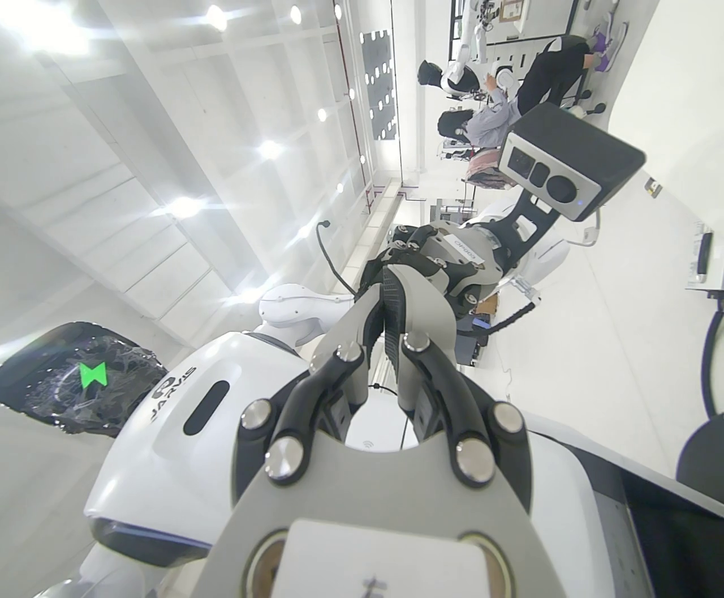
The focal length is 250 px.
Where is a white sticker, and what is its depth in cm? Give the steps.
Location: (325, 559)
Edge pixels: (281, 558), (484, 558)
Span in the image = 484 - 281 = 203 px
Real span ≈ 3.5 cm
Distance from the camera = focal length × real span / span in the image = 250 × 3.5 / 203 = 4.3 cm
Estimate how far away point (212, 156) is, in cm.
333.4
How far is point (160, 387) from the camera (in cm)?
35.5
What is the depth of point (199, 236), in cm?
344.9
